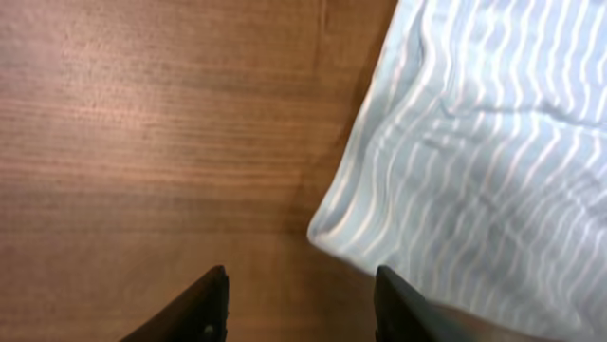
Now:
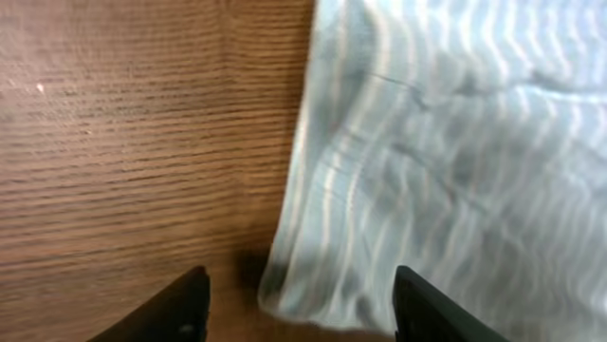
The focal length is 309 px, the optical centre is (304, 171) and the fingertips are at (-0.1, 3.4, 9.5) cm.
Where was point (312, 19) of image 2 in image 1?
[385, 37]
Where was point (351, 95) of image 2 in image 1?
[401, 95]
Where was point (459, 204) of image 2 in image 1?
[470, 196]
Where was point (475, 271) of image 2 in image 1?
[480, 257]
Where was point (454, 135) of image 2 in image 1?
[476, 141]
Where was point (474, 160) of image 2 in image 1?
[489, 163]
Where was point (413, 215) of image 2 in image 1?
[433, 197]
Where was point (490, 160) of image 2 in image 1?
[502, 165]
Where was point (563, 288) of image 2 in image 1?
[554, 285]
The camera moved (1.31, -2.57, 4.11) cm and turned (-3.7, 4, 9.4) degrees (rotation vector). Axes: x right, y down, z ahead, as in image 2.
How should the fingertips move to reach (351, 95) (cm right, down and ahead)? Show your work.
Match in image 1: (401, 95)
Lens distortion: small
Corrected for the turn = (401, 95) rotated by (3.7, -4, -9.4) degrees = (364, 62)
Parallax in y = 62 − 95 = -33 px
Pixels from centre = 62 − 171 = -109 px
Depth = (focal length × move down − pixels from centre × move ahead) ÷ parallax = (309 × (-2.57) − (-109) × 4.11) ÷ (-33) = (-794.13 − (-447.99)) ÷ (-33) = -346.14 ÷ (-33) = 10.5 cm
Right of the camera = (x − centre x) × depth ÷ focal length = (351 − 304) × 10.5 ÷ 309 = 1.6 cm
Down from the camera = (y − centre y) × depth ÷ focal length = (95 − 171) × 10.5 ÷ 309 = -2.6 cm
Offset = (right, down, depth) − fingertips = (1.6, -2.6, 10.5) − (-0.1, 3.4, 9.5) = (1.7, -6.0, 1.0) cm
Would closing now pinch that exact spot? no
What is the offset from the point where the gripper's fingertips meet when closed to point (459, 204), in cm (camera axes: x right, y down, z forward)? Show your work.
Match in image 1: (470, 196)
Lens distortion: small
Corrected for the turn = (470, 196) rotated by (3.7, -4, -9.4) degrees = (443, 151)
Parallax in y = 151 − 204 = -53 px
Pixels from centre = 151 − 171 = -20 px
Depth = (focal length × move down − pixels from centre × move ahead) ÷ parallax = (309 × (-2.57) − (-20) × 4.11) ÷ (-53) = (-794.13 − (-82.2)) ÷ (-53) = -711.93 ÷ (-53) = 13.4 cm
Right of the camera = (x − centre x) × depth ÷ focal length = (459 − 304) × 13.4 ÷ 309 = 6.7 cm
Down from the camera = (y − centre y) × depth ÷ focal length = (204 − 171) × 13.4 ÷ 309 = 1.4 cm
Offset = (right, down, depth) − fingertips = (6.7, 1.4, 13.4) − (-0.1, 3.4, 9.5) = (6.8, -2.0, 3.9) cm
Would closing now pinch that exact spot? no
